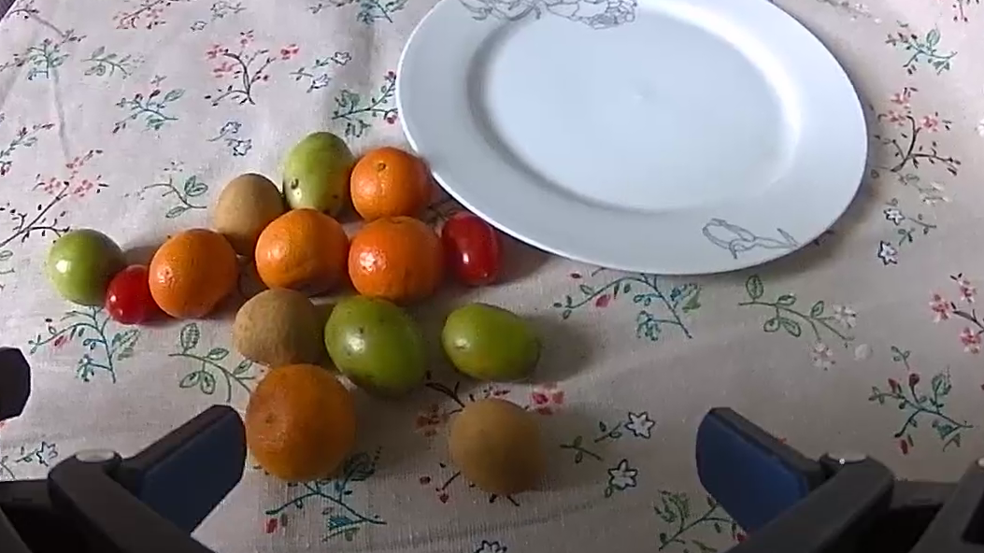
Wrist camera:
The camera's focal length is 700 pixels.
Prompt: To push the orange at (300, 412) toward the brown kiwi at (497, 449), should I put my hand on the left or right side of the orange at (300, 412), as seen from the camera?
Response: left

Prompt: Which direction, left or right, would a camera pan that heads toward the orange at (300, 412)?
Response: left

